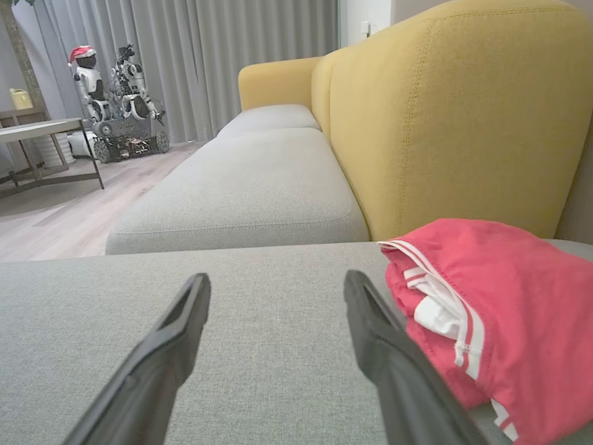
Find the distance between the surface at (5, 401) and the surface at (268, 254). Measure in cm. My estimate is 31.5cm.
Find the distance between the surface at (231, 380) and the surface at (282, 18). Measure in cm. My estimate is 380.8cm.
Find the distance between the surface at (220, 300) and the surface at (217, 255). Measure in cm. My estimate is 13.0cm.
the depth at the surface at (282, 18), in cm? Roughly 342.3cm from the viewpoint.
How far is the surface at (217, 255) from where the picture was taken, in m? 0.466m from the camera.
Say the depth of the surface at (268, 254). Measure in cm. The surface at (268, 254) sits about 46.0cm away.
